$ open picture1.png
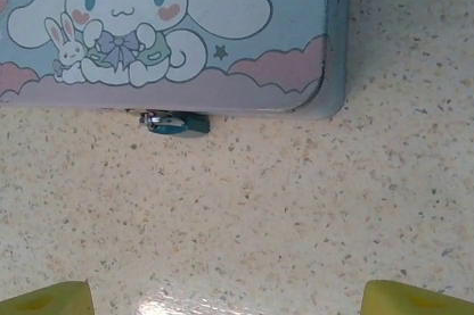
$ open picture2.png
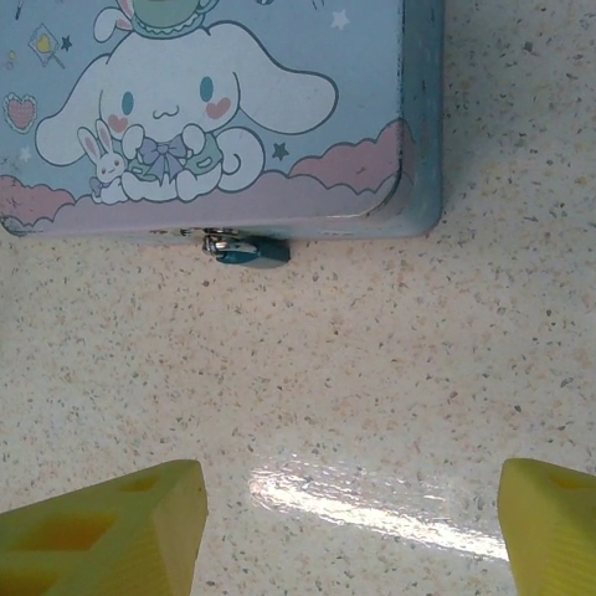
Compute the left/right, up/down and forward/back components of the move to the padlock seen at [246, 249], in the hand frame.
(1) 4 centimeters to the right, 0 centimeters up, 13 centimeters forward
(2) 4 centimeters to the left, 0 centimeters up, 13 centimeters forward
2
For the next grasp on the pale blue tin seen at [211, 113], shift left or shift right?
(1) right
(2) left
2
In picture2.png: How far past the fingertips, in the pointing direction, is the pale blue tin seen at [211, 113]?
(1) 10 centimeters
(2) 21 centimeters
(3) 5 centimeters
1
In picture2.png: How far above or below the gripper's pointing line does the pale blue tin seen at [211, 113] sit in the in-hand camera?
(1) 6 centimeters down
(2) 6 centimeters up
2
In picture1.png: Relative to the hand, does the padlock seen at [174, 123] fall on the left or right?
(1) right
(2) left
2
